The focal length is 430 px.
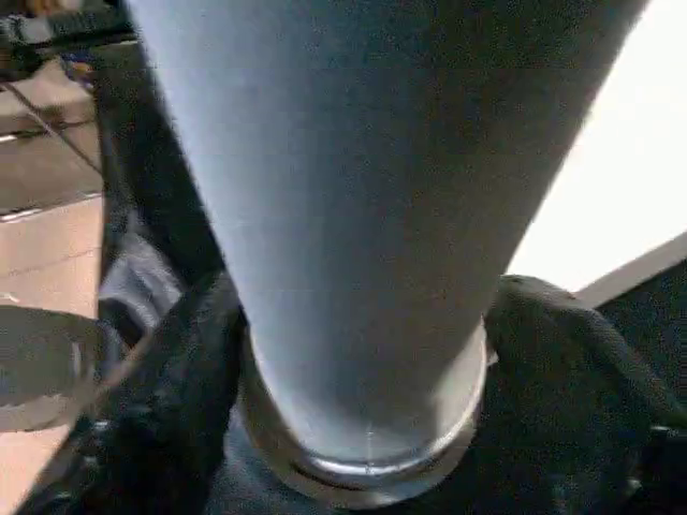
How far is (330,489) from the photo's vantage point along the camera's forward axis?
9.1cm

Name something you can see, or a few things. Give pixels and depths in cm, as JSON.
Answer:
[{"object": "ringed collar", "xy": [367, 493], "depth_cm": 9.0}]

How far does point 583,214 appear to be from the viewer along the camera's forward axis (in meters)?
0.142

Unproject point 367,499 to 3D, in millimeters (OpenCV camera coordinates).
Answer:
(5, 51, 89)

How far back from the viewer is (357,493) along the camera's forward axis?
0.090 m

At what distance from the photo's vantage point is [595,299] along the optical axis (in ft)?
0.418

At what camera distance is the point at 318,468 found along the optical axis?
0.299 ft

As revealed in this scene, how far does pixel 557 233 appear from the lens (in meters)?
0.142

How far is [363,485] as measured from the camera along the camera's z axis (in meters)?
0.090

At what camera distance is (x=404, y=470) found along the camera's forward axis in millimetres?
90
